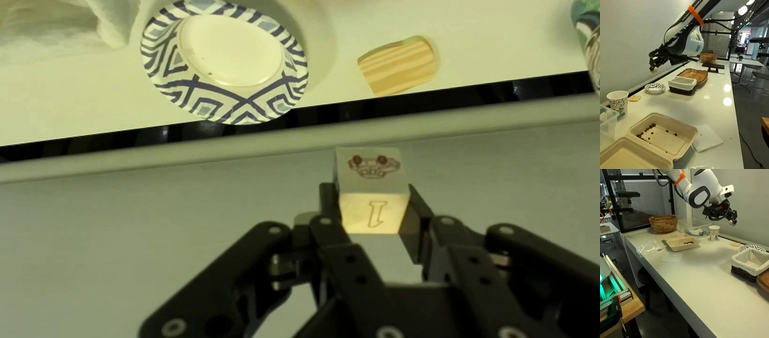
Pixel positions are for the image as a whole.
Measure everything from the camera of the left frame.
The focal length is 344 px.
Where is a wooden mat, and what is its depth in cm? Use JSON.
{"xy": [398, 66], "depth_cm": 34.3}
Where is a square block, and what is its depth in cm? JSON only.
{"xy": [373, 213], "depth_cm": 15.4}
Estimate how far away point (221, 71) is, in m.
0.360
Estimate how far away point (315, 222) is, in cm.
12.6
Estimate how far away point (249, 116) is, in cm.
37.2
